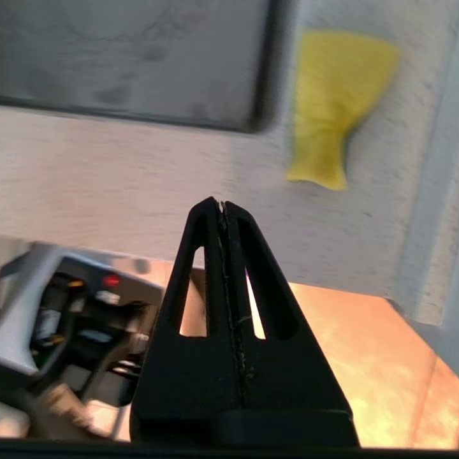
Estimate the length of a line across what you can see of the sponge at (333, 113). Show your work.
Actual size ≈ 10.4 cm
Opposite edges: (318, 184), (352, 32)
Apparent size = √((352 − 318)² + (184 − 32)²) = 156 px
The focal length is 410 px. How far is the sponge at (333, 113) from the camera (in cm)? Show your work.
Depth = focal length × actual size / apparent size = 410 × 10.4 / 156 = 27.3 cm
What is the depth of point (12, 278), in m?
1.166
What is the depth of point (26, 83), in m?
0.532
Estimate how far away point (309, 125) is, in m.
0.269
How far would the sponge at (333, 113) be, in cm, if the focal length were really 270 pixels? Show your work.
Depth = focal length × actual size / apparent size = 270 × 10.4 / 156 = 18.0 cm
